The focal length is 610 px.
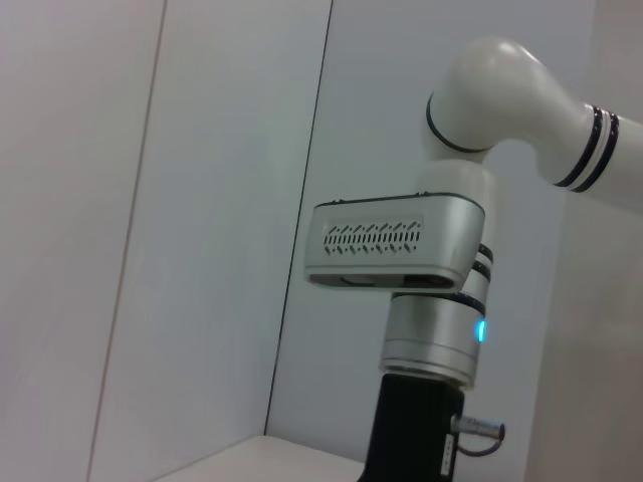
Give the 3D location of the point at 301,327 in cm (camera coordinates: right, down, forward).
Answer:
(-2.1, 13.6, 98.6)

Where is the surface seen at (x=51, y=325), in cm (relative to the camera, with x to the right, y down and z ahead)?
(-22.5, 7.1, 52.9)

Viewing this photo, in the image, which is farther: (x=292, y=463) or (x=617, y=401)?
(x=617, y=401)

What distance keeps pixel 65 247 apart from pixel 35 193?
0.06m

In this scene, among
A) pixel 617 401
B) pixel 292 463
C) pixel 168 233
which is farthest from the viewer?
pixel 617 401

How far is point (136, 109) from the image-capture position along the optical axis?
1.925 feet

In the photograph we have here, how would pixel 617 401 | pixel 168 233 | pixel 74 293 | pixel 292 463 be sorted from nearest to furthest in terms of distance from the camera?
pixel 74 293, pixel 168 233, pixel 292 463, pixel 617 401

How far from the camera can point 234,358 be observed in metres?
0.86

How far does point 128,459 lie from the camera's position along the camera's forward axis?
664 millimetres

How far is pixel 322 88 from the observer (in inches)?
38.62

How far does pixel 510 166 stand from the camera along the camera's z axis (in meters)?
0.91

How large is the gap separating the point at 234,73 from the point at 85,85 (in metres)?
0.25

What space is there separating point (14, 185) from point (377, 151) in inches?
23.47

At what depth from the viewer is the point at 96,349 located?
0.59m

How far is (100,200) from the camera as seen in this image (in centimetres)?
56.0

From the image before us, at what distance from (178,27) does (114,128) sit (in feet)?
0.46

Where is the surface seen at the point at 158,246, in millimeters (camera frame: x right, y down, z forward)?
(-167, 3, 653)

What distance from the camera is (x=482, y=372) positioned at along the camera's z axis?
91.5 centimetres

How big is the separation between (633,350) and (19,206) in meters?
1.69

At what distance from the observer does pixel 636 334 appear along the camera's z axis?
171.5 cm

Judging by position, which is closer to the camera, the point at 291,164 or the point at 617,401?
the point at 291,164

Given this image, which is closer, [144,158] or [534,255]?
[144,158]

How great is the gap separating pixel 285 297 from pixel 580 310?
1.11 m
